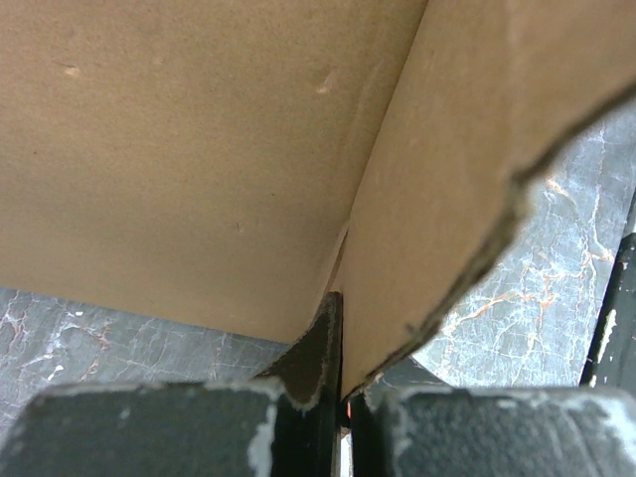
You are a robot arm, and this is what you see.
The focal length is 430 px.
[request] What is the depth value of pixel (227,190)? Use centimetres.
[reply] 15.8 cm
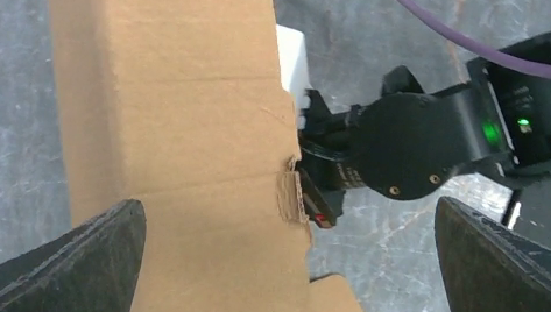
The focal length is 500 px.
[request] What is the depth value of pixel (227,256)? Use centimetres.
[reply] 16.8 cm
